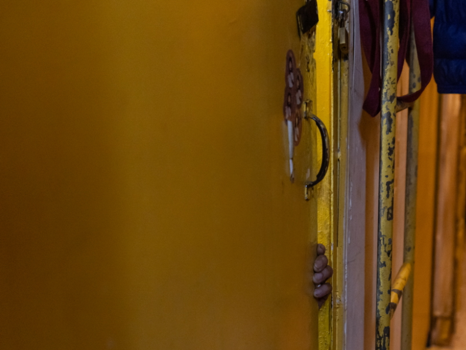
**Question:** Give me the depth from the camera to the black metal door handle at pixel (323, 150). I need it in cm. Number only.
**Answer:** 96.2

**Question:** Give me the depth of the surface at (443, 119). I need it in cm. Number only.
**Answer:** 207.5

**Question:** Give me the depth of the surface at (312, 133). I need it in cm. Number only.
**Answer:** 99.8

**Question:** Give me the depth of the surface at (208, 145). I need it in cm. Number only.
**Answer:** 77.0

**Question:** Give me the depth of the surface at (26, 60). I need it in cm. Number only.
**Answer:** 62.1

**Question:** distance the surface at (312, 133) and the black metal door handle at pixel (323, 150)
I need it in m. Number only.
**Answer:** 0.046

